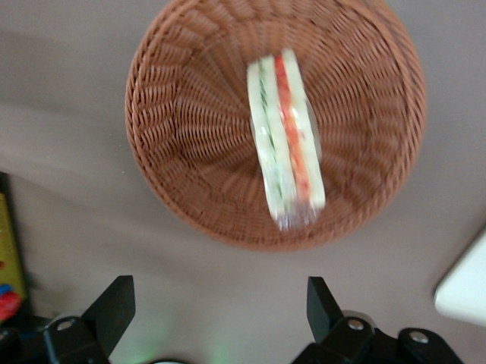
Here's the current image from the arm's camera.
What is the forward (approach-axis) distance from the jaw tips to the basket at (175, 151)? Looks like 20.7 cm.
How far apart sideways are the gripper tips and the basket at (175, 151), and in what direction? About 7.2 cm to the left, I think.
